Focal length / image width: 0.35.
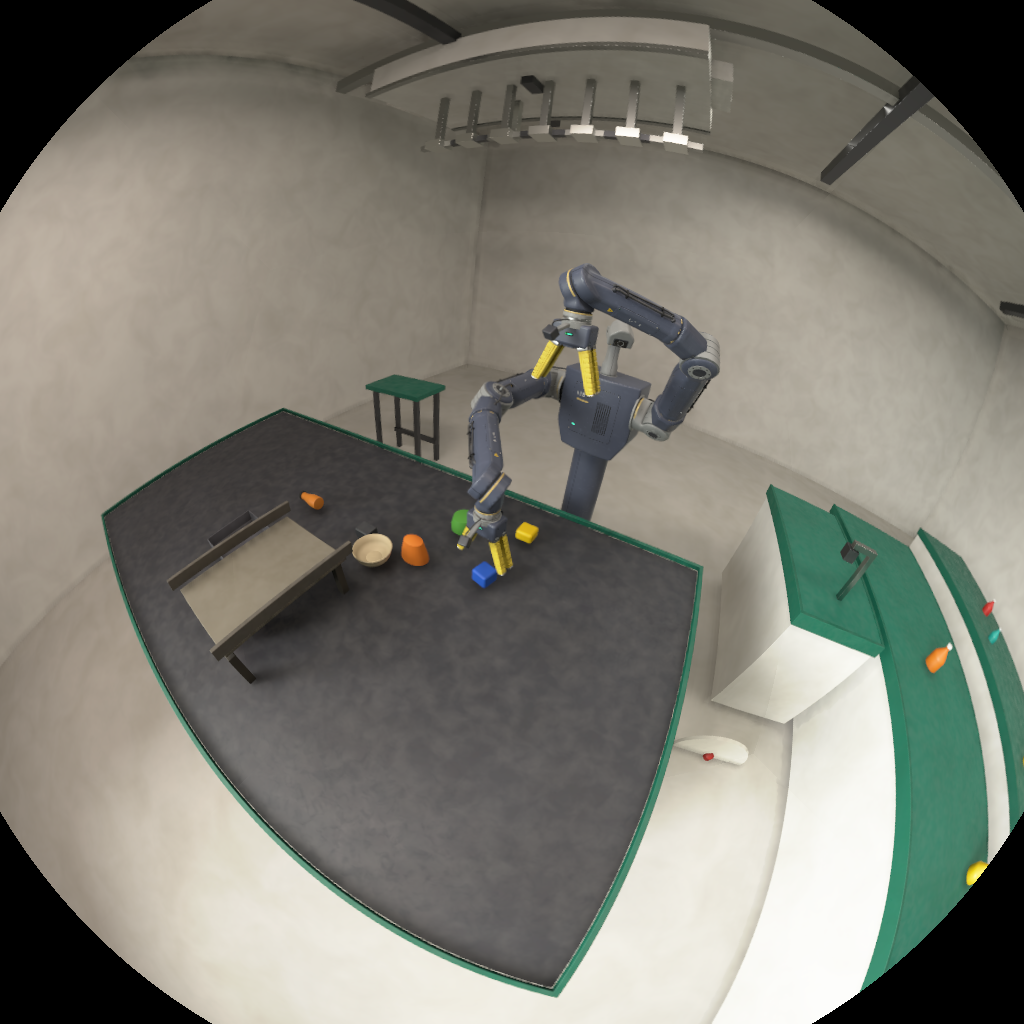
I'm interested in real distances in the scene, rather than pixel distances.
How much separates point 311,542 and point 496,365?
5.557 m

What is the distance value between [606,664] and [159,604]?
141.2 centimetres

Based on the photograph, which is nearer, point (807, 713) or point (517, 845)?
point (517, 845)

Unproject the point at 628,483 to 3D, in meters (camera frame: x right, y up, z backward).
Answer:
(1.111, 0.272, -3.283)

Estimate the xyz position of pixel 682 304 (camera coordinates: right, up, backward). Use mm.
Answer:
(2335, 2842, -3941)

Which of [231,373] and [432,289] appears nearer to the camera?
[231,373]

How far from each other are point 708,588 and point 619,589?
166.1cm

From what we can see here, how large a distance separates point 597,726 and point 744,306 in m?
5.186

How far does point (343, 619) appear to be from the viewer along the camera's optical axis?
86.9cm

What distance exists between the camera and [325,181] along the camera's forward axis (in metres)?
2.134

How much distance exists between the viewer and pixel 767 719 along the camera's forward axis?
4.785 feet

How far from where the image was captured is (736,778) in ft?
3.962

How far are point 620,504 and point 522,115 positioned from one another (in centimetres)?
392.8

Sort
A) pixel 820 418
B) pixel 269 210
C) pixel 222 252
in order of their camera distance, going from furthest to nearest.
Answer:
1. pixel 820 418
2. pixel 269 210
3. pixel 222 252

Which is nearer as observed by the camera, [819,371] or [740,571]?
[740,571]

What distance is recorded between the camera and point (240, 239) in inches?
71.33

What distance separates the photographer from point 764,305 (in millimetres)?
3362

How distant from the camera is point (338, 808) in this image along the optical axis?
489mm

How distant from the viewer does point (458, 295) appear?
16.217 feet

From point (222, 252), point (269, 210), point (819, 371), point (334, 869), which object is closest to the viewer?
point (334, 869)

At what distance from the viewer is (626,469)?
3497mm

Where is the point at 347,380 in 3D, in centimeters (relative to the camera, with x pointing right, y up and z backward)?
(-199.0, 159.1, -381.5)

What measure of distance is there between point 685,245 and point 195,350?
5.670 metres
